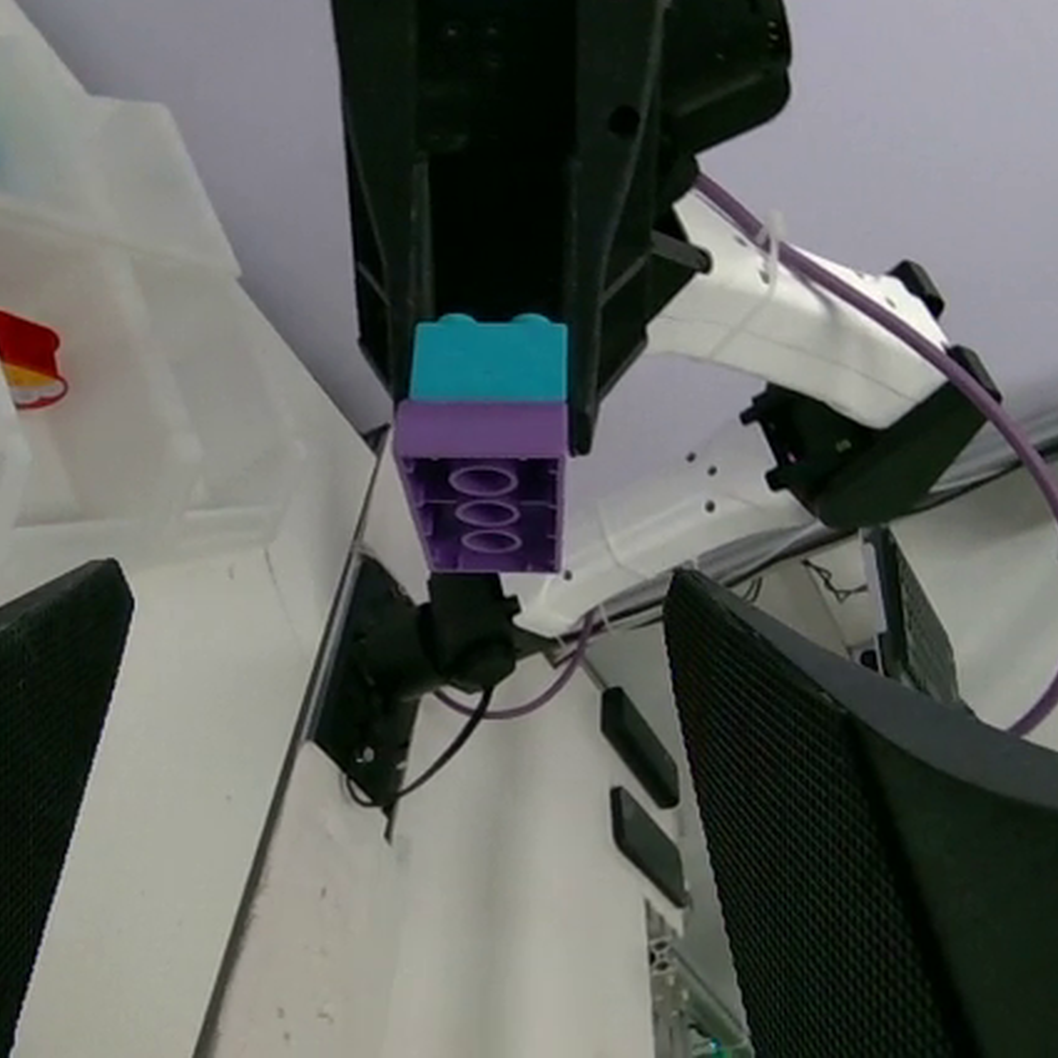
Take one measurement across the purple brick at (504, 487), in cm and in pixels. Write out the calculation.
True size: about 3.1 cm
Opposite edges: (406, 486), (560, 488)
Size in pixels = sqrt((560 - 406)^2 + (488 - 486)^2) = 154 px
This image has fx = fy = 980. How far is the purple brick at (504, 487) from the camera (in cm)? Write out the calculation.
Depth = focal length * true size / size in pixels = 980 * 3.1 / 154 = 19.7 cm
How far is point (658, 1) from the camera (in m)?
0.225
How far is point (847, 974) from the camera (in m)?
0.084
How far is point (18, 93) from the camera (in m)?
0.575
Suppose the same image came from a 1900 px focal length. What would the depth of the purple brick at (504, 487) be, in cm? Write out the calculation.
Depth = focal length * true size / size in pixels = 1900 * 3.1 / 154 = 38.2 cm
